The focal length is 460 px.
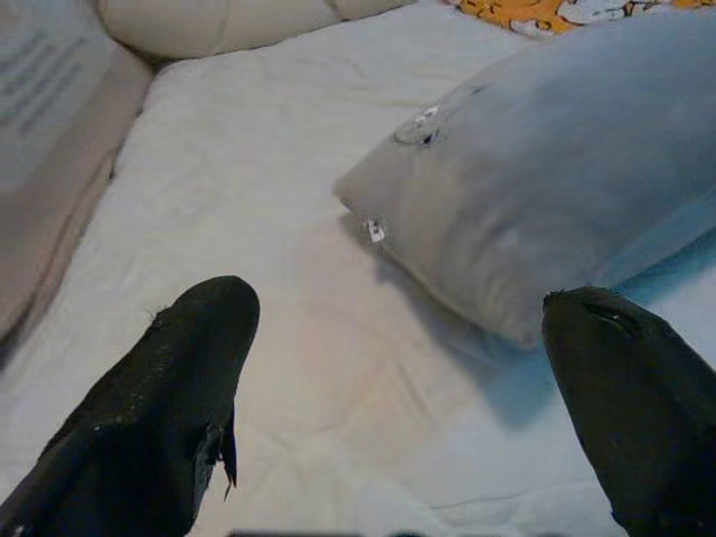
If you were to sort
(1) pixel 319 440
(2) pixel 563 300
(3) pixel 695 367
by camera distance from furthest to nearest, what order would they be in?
(1) pixel 319 440 → (2) pixel 563 300 → (3) pixel 695 367

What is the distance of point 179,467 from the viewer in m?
0.067

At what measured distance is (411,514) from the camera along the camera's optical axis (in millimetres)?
275

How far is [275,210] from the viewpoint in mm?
527

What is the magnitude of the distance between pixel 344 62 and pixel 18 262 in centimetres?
65.3

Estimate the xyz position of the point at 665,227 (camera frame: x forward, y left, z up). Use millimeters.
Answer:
(274, -183, 27)

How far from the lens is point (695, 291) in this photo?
1.133ft

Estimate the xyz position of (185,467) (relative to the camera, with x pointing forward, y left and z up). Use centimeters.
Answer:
(6.9, 2.6, -2.9)

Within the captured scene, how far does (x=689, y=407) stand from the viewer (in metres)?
0.061

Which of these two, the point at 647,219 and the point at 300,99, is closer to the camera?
the point at 647,219

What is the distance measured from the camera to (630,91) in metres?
0.274

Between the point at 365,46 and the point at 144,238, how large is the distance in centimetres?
64.3

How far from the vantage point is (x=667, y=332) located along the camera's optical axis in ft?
0.240

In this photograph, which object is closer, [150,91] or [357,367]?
[357,367]

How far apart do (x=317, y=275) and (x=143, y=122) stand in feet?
1.961

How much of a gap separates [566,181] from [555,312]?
0.583ft

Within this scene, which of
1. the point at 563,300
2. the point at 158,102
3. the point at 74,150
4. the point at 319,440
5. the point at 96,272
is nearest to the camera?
the point at 563,300

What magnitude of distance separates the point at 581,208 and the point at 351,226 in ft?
0.868

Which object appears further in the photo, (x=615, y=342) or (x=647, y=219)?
(x=647, y=219)

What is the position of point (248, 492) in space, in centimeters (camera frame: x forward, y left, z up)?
(28.9, 7.0, -13.9)

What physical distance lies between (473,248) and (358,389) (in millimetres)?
137

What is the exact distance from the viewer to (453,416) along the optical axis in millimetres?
305

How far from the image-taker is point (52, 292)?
0.484 m
